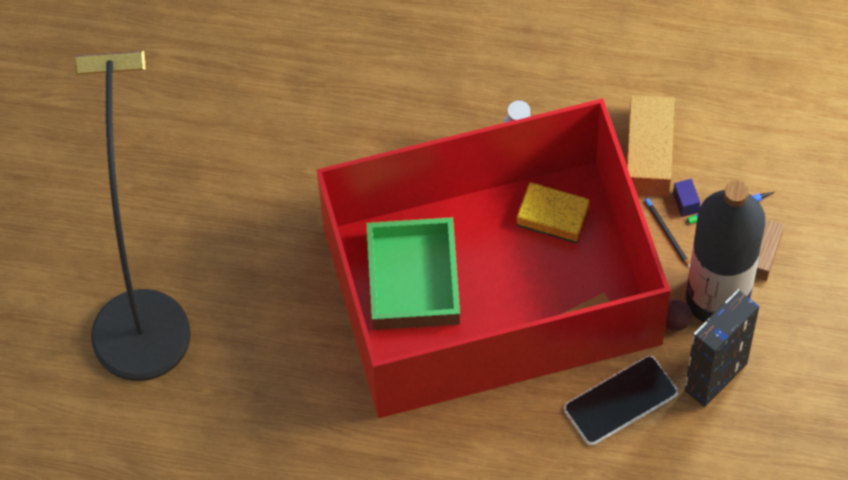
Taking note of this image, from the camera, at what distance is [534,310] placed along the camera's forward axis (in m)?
3.619

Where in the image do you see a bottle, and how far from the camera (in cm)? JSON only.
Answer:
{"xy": [724, 249], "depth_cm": 340.1}

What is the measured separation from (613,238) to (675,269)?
9.6cm

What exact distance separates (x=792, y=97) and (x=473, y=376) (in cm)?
64.7

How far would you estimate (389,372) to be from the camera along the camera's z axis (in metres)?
3.432

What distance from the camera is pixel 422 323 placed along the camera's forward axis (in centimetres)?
360.1

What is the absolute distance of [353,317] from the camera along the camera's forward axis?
3538mm

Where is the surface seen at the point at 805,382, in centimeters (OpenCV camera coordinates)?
(51.4, 19.2, 356.4)

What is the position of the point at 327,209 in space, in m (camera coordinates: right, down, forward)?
(-0.128, -0.040, 3.514)

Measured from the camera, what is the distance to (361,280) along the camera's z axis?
364.5 cm

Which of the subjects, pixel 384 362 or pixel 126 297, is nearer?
pixel 384 362

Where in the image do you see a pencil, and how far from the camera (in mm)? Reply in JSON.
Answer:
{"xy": [667, 231], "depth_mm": 3664}

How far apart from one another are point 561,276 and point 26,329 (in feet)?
2.419

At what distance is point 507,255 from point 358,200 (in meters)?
0.220

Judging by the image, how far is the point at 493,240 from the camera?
3.668 m

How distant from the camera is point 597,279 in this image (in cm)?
363.8

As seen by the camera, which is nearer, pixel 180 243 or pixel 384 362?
pixel 384 362

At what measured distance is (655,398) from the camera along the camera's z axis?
3.550 meters
